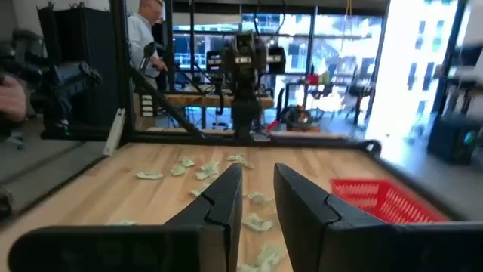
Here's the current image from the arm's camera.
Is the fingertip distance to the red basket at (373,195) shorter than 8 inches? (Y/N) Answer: N
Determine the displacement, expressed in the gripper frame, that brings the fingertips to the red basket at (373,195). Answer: right: 9.1 inches, then down: 8.0 inches, then forward: 11.1 inches
